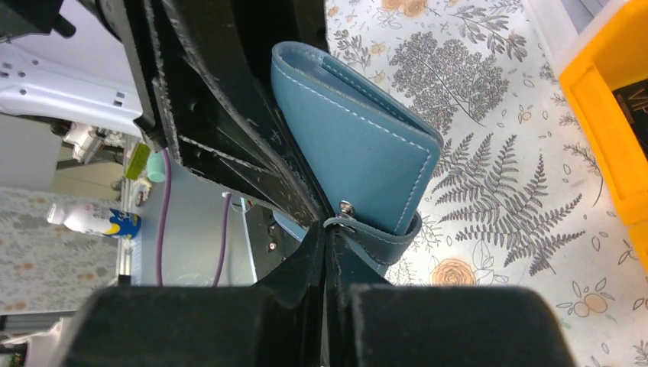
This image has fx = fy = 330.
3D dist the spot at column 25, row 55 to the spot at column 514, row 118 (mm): 492
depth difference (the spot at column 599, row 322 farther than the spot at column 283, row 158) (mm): 89
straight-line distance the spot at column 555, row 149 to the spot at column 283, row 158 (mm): 244
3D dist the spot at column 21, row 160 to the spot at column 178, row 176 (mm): 1978
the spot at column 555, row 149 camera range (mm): 267
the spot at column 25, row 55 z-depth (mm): 343
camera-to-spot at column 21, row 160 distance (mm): 1954
